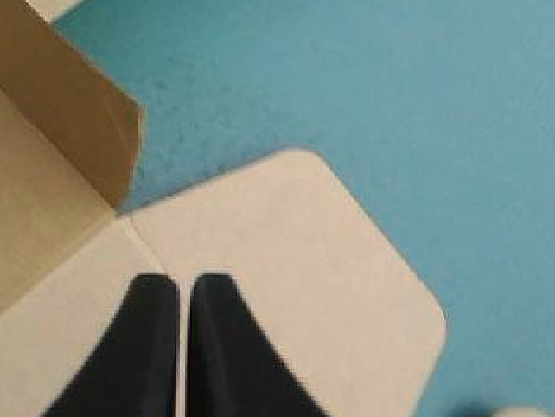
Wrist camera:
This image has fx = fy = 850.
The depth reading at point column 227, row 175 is 0.414 meters.
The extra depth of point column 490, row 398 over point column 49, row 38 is 0.137 meters.
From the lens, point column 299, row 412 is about 0.088 meters away.
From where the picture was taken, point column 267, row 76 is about 0.429 meters away.
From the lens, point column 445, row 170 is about 0.455 meters away.
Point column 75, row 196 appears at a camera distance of 0.386 meters.
